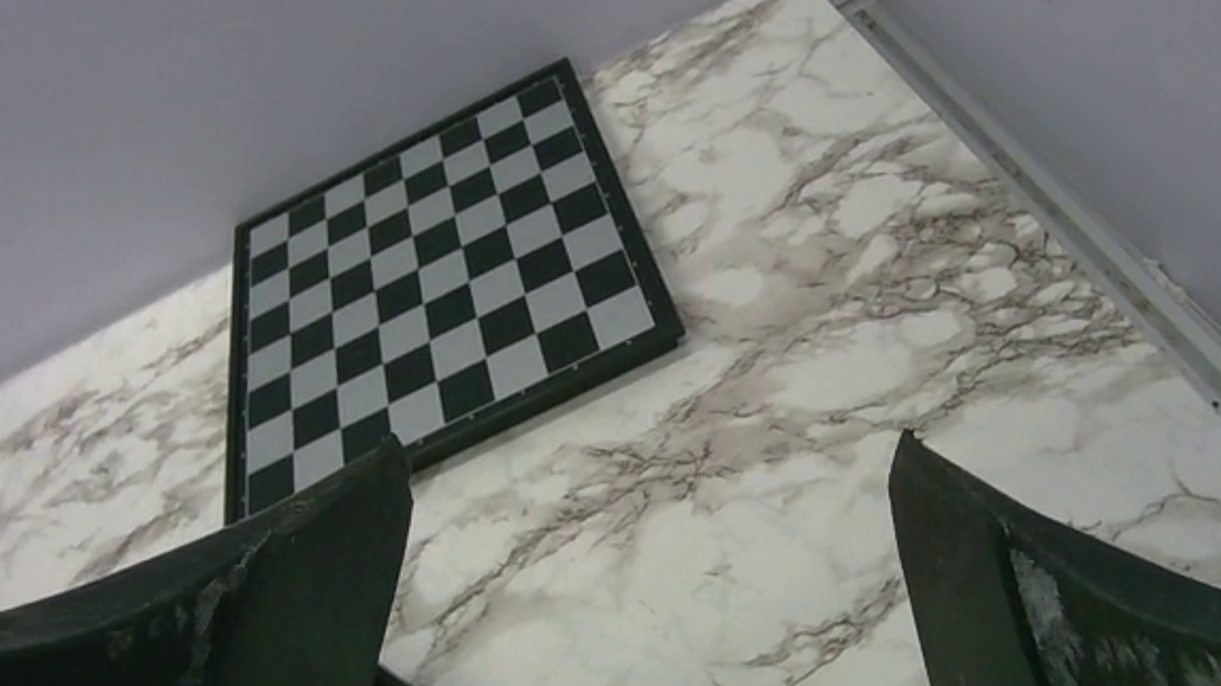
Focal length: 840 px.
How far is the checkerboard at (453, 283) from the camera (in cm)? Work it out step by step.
Real size ≈ 30.9 cm
Edge pixels: (233, 389), (625, 201)
Size in the image = √((625 - 233)² + (389 - 201)²) = 435 px
Distance = focal length × real size / size in the image = 840 × 30.9 / 435 = 59.7 cm
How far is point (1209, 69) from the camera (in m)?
0.358
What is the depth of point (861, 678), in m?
0.380
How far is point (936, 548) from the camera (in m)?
0.124
